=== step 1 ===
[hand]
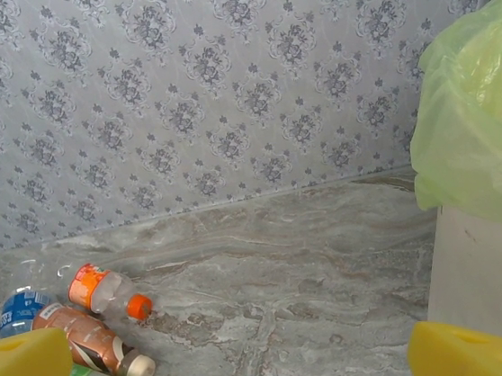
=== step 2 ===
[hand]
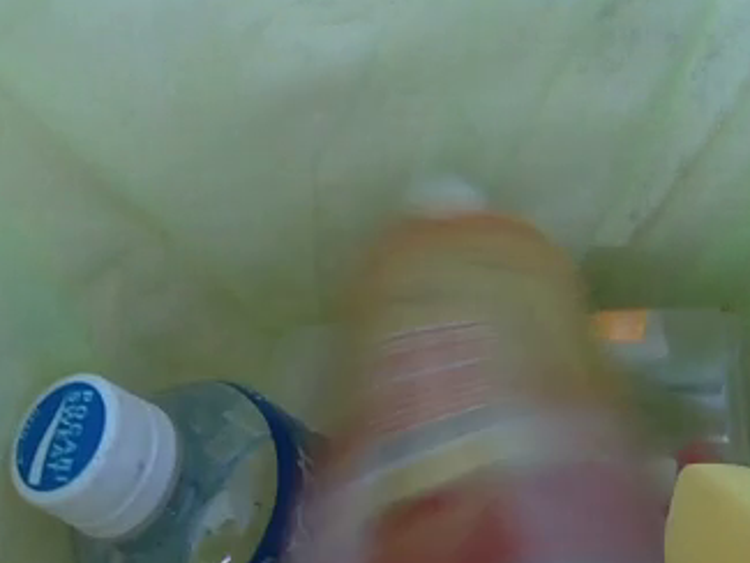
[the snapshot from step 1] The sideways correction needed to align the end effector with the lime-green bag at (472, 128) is 0.093m right.
